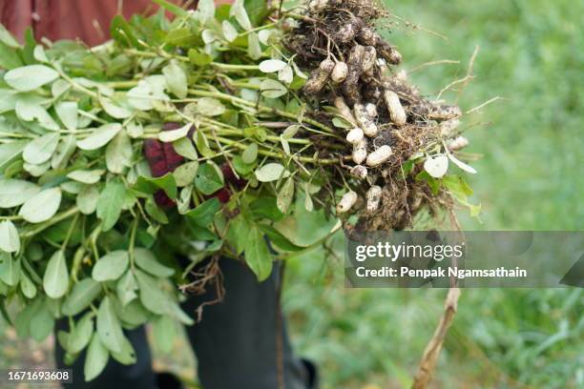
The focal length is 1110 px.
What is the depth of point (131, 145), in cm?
112.8
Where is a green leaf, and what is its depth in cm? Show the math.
Pixel: (109, 326)
Edge pixels: (104, 297), (114, 352)
Span in pixels = √((114 - 104)² + (352 - 297)²) = 56 px
Physical span ≈ 5.9 cm
Depth = focal length × physical span / span in pixels = 1110 × 5.9 / 56 = 116.9 cm
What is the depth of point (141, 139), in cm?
113.9
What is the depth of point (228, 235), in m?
1.126
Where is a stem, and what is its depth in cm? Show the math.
Pixel: (259, 108)
Edge pixels: (190, 91), (333, 131)
Span in pixels = √((333 - 190)² + (131 - 91)²) = 148 px
Physical span ≈ 15.0 cm
Depth = focal length × physical span / span in pixels = 1110 × 15.0 / 148 = 112.5 cm
